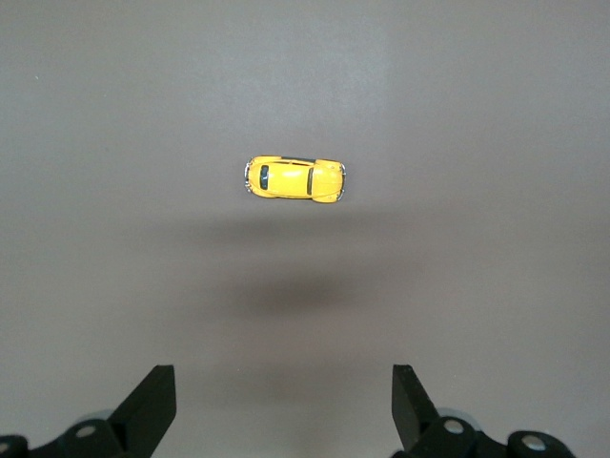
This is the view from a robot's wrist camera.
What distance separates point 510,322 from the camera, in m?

Roughly 0.469 meters

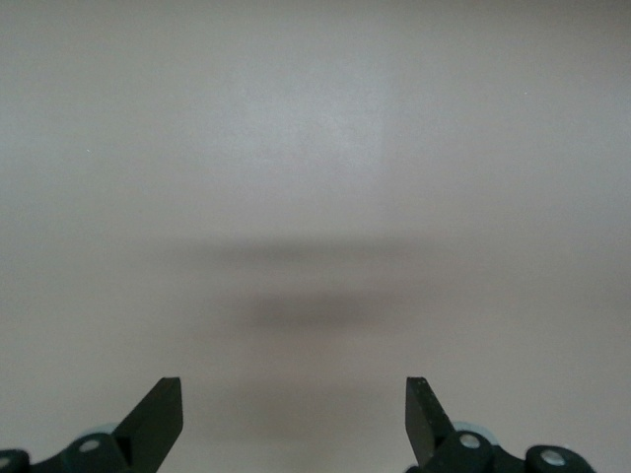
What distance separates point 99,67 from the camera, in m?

Roughly 0.472 meters

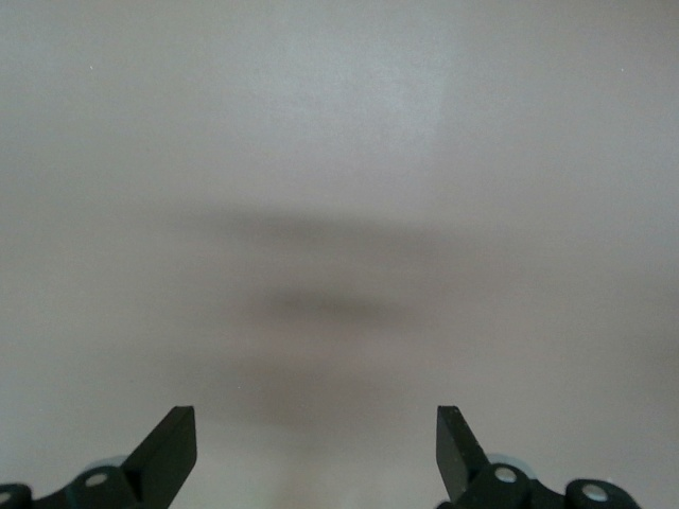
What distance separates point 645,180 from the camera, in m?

Roughly 0.458 meters

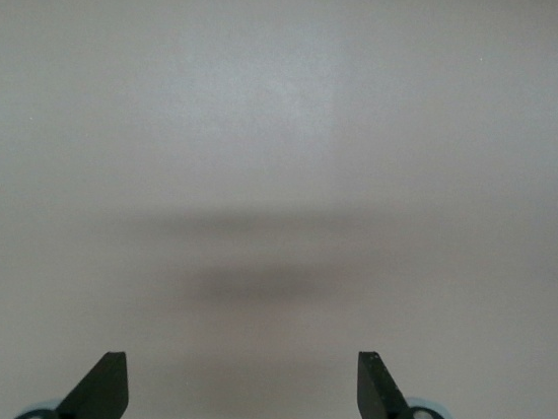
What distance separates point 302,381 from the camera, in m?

Roughly 0.549 meters

